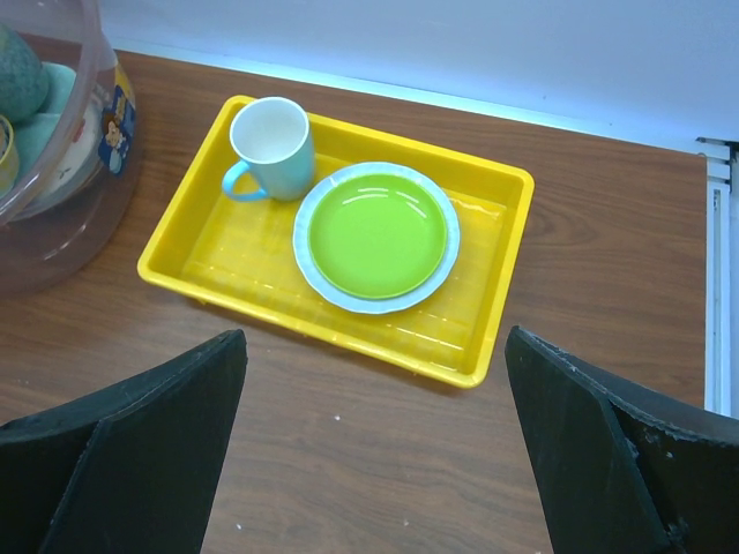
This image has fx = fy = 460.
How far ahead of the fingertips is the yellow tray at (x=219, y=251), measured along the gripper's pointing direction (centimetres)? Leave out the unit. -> 29.2
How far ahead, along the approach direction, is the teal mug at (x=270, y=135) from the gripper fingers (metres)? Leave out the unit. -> 0.350
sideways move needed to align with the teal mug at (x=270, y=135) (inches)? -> left: 4.5
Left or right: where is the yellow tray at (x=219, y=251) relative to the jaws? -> left
